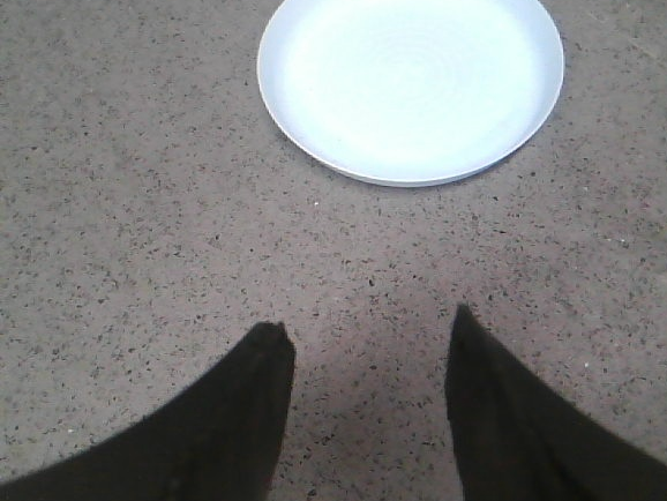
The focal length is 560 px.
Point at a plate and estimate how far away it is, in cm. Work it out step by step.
Position in the image: (404, 83)
Edge pixels: (260, 84), (561, 84)
Size in pixels = 561 − 260 = 301 px
Real size ≈ 17.7 cm
Distance = focal length × real size / size in pixels = 560 × 17.7 / 301 = 32.9 cm
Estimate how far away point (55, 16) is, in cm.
40.3
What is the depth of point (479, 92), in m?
0.35
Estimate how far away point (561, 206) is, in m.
0.31
